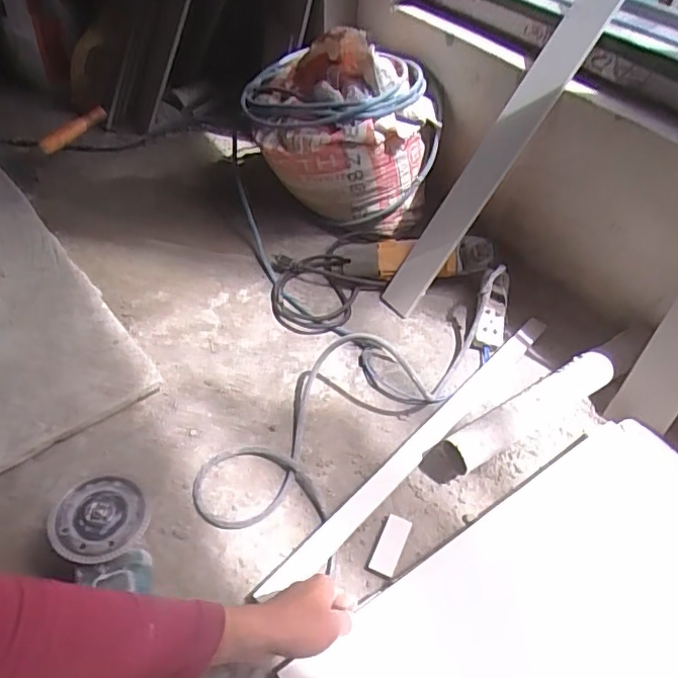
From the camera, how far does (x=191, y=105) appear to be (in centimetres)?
118.8

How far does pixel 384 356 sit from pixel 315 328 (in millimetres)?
117

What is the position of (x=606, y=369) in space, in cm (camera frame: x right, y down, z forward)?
(36.2, 4.2, 77.9)

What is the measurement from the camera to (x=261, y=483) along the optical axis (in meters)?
0.727

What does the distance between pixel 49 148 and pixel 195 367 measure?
1.843 ft

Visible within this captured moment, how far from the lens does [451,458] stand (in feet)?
2.323

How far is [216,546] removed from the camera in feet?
2.206

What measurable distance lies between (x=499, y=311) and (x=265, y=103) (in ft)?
1.573

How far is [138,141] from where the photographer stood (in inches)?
45.99

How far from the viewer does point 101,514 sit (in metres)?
0.592

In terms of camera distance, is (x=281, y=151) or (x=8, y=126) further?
(x=8, y=126)

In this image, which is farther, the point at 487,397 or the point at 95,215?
the point at 95,215

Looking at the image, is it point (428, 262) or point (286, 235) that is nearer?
point (428, 262)

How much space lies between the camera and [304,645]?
1.596ft

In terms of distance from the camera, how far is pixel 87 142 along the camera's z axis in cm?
117.3

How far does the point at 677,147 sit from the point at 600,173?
0.114 m

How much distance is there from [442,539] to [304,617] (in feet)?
0.785

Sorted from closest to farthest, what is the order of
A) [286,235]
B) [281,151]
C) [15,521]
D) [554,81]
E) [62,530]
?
[62,530] → [15,521] → [554,81] → [281,151] → [286,235]

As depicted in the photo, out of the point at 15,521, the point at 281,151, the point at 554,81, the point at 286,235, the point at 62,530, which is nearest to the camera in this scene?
the point at 62,530

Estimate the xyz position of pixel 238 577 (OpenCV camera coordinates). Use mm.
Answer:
(-114, 271, 654)

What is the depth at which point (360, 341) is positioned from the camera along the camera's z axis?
85.7 centimetres

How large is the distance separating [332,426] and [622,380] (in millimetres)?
397

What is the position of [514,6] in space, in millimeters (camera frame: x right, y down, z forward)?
(273, -518, 897)
